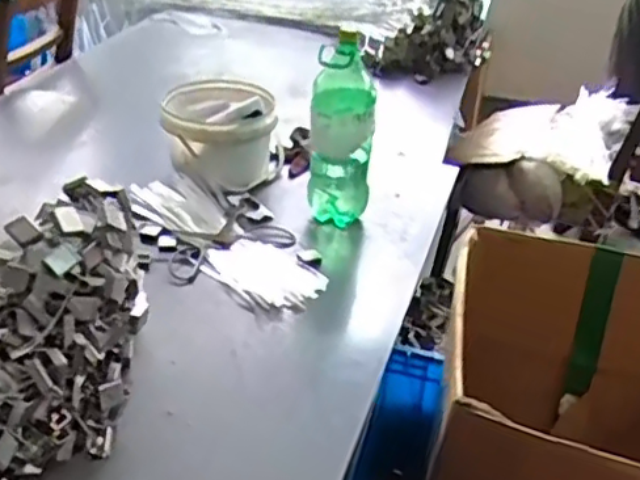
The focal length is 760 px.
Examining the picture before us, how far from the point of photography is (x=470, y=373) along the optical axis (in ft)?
4.940

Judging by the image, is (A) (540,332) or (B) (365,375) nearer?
(B) (365,375)

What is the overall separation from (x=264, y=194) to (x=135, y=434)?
0.644 meters

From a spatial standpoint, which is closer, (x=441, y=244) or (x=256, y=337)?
(x=256, y=337)

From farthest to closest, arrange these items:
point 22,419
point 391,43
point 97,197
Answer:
point 391,43
point 97,197
point 22,419

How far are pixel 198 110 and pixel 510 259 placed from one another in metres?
0.661

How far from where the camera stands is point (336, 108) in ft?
3.938

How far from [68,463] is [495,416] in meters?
0.472

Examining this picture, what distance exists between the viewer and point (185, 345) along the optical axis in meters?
0.981

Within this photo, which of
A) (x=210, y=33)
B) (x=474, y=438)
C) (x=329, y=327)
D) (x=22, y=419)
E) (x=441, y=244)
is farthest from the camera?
(x=210, y=33)

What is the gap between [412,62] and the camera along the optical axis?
7.137ft

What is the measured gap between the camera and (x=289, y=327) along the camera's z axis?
105.4 centimetres

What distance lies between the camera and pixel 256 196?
4.496 ft

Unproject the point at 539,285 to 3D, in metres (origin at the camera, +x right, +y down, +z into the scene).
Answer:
(0.385, 0.079, 1.330)

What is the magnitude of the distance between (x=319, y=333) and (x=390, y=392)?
53.1 centimetres

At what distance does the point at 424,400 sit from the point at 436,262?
619 mm

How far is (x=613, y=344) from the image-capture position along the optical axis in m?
1.319

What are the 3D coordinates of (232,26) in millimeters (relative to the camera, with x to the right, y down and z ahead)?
(-322, -786, 2790)

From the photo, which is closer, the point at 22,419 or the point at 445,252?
the point at 22,419

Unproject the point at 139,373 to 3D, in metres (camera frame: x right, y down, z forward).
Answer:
(-0.219, 0.162, 0.919)

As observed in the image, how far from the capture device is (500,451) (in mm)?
847

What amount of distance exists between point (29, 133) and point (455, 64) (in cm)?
123.5

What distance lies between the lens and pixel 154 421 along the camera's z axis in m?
0.856
